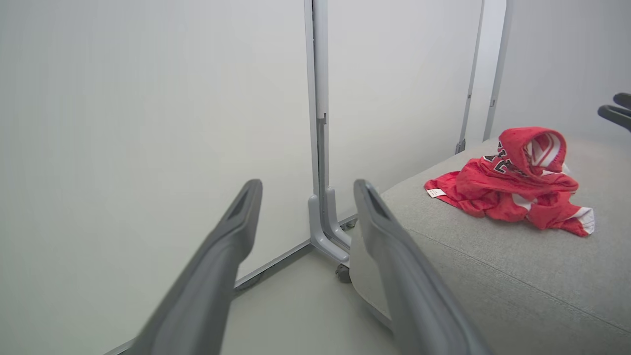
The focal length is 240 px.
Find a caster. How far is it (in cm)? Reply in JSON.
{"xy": [342, 272], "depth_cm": 74.9}
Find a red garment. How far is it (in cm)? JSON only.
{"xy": [511, 185], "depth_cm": 38.9}
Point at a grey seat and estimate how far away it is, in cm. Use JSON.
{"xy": [538, 281], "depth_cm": 31.3}
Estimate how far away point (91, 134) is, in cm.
41.0
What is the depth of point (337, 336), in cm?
59.9
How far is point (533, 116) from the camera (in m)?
1.20
